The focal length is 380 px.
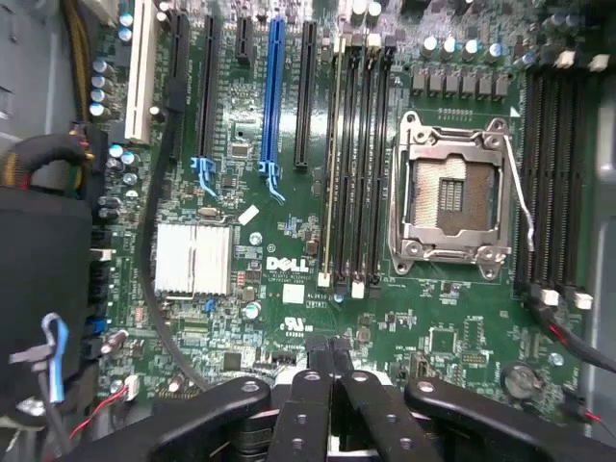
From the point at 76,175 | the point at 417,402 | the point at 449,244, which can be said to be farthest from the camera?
the point at 449,244

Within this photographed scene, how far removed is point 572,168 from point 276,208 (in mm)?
188

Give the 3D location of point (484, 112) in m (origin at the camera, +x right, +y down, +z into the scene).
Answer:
(0.113, -0.079, 0.240)

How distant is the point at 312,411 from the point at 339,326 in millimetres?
154

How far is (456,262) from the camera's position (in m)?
0.235

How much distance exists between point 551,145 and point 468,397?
20.6cm

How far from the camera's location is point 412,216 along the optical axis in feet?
0.775

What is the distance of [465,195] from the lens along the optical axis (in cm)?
23.7

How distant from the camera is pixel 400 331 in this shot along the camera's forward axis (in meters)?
0.239

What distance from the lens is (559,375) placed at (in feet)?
0.787

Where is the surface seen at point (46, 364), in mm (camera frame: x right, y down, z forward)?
(-102, 50, 147)

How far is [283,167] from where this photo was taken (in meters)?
0.240

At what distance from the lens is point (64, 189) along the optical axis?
217 mm

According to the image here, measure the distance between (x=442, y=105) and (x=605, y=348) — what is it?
7.01 inches

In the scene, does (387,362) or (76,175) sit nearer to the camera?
(76,175)

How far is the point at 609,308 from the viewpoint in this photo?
0.736ft

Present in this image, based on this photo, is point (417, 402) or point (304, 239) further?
point (304, 239)

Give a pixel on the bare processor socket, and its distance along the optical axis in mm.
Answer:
[453, 192], 238 mm
